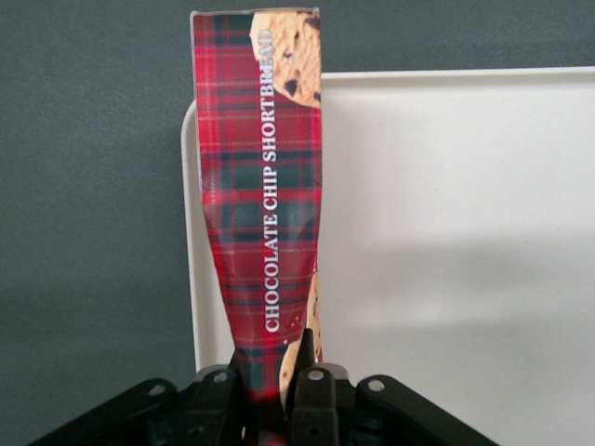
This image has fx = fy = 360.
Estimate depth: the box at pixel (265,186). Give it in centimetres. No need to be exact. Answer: 11 centimetres
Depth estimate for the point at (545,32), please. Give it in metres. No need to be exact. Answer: 0.21 metres
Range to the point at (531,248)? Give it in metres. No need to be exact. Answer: 0.22 metres
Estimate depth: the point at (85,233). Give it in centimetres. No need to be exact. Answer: 21 centimetres
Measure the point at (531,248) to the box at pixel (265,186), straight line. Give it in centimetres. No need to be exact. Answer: 19 centimetres
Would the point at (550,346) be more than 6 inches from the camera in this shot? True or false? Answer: true
